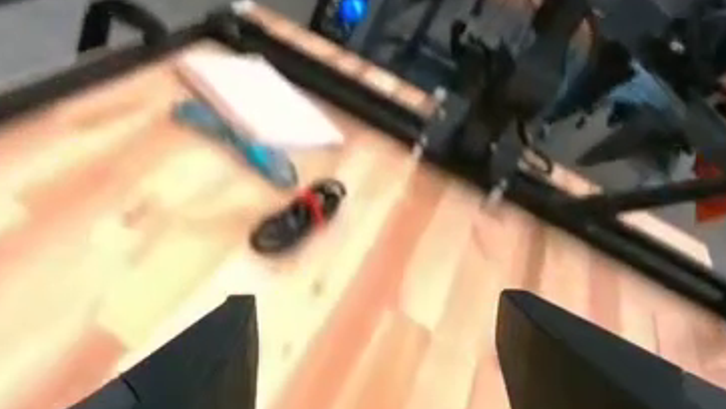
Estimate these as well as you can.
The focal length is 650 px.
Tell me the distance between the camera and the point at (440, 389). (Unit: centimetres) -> 50.7 cm
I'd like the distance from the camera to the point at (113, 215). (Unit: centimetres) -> 50.8 cm
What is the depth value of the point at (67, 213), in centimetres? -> 48.9 cm
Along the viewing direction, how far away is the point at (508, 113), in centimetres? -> 78.1 cm
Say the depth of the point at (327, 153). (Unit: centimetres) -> 72.7 cm
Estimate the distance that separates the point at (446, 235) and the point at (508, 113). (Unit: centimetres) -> 18.6 cm
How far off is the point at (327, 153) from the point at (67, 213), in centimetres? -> 31.1 cm
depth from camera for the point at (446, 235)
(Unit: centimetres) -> 69.3 cm
